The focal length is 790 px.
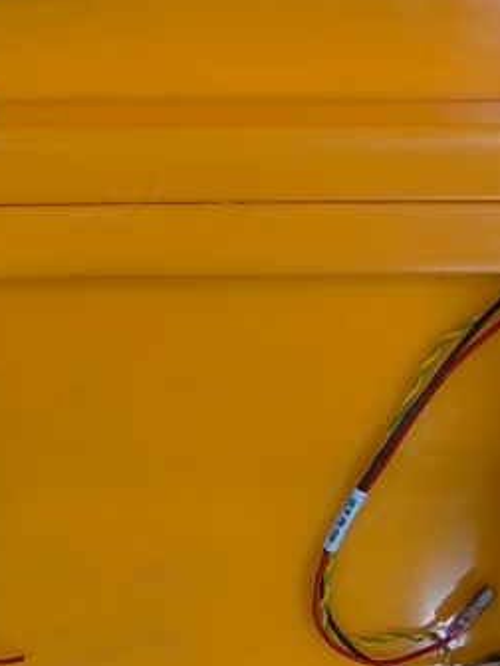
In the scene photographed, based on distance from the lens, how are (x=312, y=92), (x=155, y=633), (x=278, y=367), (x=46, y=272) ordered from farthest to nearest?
(x=155, y=633)
(x=278, y=367)
(x=312, y=92)
(x=46, y=272)

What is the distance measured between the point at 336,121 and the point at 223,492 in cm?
11.9

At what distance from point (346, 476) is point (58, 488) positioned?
93 millimetres

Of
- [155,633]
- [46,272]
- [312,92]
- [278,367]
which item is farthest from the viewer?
[155,633]

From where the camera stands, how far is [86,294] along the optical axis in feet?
0.75

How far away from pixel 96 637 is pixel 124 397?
90mm

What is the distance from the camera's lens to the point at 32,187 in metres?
0.16

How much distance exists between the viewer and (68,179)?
15.8cm

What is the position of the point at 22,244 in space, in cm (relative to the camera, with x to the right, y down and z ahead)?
(-4.7, -1.8, 16.0)

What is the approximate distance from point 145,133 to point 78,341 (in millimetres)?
92

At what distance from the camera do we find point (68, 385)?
23.7 centimetres

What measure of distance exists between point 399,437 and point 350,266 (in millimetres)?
99

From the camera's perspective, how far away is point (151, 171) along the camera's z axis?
0.523 ft

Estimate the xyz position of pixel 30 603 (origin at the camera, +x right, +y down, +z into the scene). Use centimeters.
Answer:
(-7.4, 9.2, 25.6)

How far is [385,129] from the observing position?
0.17m

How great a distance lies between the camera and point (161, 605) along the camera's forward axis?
0.26 meters

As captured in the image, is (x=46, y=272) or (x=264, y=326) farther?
(x=264, y=326)

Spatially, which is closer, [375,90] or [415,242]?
[415,242]

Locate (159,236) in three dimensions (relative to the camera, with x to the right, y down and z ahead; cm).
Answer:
(-1.9, -2.0, 16.3)

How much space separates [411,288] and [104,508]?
0.12 m

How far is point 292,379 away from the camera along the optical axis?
0.25 meters

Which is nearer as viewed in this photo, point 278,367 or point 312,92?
point 312,92

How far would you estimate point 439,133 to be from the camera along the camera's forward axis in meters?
0.17
